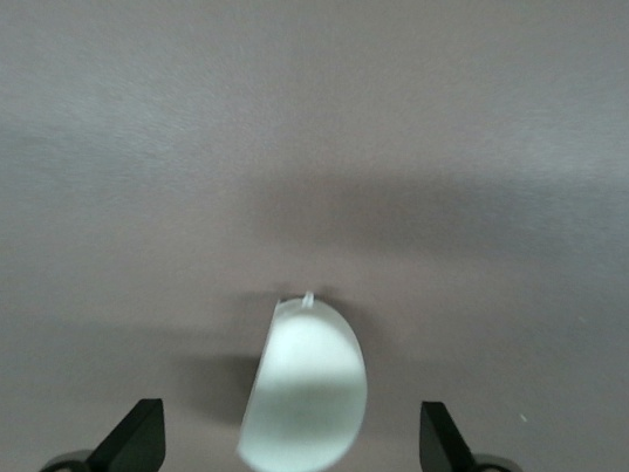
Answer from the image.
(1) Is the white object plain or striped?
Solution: Plain
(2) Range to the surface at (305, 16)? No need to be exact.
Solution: Looks like 0.17 meters.
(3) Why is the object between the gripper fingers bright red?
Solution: It isn't red; it's white.
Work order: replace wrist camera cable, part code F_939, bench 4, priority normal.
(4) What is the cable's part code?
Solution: F_939
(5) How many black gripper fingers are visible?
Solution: Two
